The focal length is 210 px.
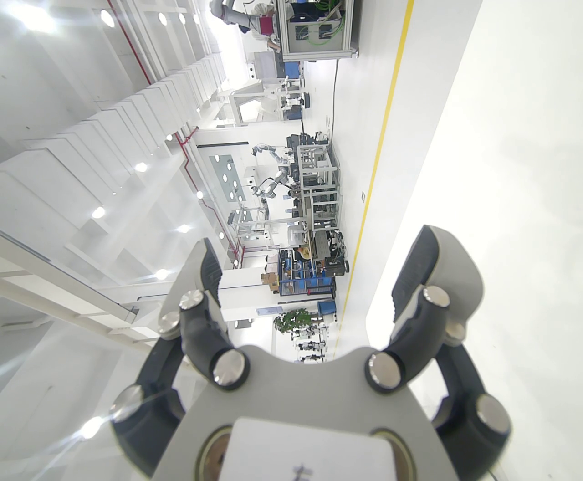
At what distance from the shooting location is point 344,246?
4.340 m

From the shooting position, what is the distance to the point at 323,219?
4787mm

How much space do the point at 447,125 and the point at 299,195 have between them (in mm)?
4071

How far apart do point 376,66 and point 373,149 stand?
2.504 ft

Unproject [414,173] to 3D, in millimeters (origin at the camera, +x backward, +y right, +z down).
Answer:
(-1551, 809, -393)

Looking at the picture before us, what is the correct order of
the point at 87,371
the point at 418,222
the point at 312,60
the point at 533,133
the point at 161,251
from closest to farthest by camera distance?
the point at 533,133
the point at 418,222
the point at 312,60
the point at 87,371
the point at 161,251

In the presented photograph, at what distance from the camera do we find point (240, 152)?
6612 millimetres

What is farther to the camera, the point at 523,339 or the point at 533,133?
the point at 523,339

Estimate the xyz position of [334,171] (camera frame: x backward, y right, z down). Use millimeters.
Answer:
(-4093, 517, -1085)

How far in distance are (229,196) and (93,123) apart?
3.942m

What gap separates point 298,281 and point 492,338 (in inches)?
215.43

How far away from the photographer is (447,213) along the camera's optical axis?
0.316m

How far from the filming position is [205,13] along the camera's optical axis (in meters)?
5.709

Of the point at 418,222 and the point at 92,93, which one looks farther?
the point at 92,93

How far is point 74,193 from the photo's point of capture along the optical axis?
3534 mm

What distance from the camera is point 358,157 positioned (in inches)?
112.29

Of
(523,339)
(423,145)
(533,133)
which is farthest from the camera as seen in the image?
(423,145)

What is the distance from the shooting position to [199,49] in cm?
604.7

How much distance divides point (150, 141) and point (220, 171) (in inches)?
97.17

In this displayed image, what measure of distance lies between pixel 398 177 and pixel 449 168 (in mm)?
1636

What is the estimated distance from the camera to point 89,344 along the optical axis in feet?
13.549

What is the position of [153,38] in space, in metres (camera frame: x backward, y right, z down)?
(-4.860, -3.717, -4.456)

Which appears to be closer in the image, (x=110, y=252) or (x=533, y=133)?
(x=533, y=133)
